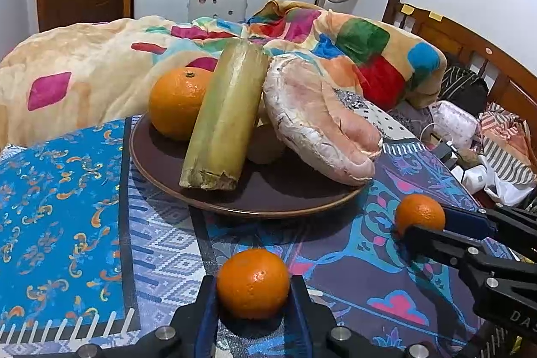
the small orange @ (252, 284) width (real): 3.1 centimetres
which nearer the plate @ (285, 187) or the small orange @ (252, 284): The small orange
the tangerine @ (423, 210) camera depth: 14.4 centimetres
